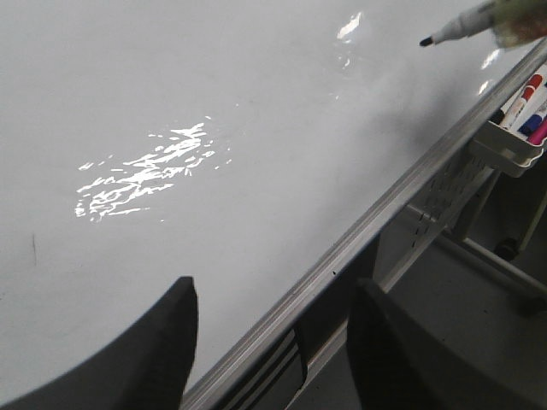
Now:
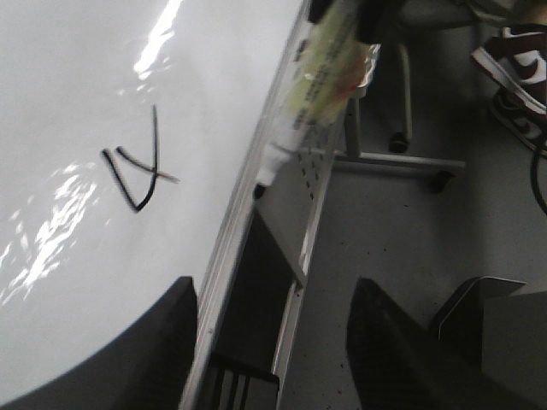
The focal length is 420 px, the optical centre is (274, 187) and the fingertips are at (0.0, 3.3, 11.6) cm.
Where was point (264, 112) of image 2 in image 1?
[450, 133]
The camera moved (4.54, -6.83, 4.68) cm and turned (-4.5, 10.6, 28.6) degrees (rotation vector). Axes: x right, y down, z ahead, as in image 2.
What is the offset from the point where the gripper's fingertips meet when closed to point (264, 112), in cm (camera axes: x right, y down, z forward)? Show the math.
Same point in image 1: (450, 133)
Lens distortion: small
Corrected for the turn = (450, 133) rotated by (4.5, -10.6, -28.6) degrees = (317, 47)
Parallax in y = 47 - 112 = -65 px
Pixels from centre = 47 - 187 = -140 px
Depth = (focal length · move down - pixels from centre · move ahead) / parallax = (420 · (-6.83) - (-140) · 4.68) / (-65) = (-2868.6 - (-655.2)) / (-65) = -2213.4 / (-65) = 34.1 cm
Right of the camera = (x - centre x) · depth / focal length = (264 - 274) · 34.1 / 420 = -0.8 cm
Down from the camera = (y - centre y) · depth / focal length = (112 - 187) · 34.1 / 420 = -6.1 cm
Offset = (right, down, depth) - fingertips = (-0.8, -6.1, 34.1) - (0.0, 3.3, 11.6) = (-0.8, -9.4, 22.5) cm
Between the fingers? no
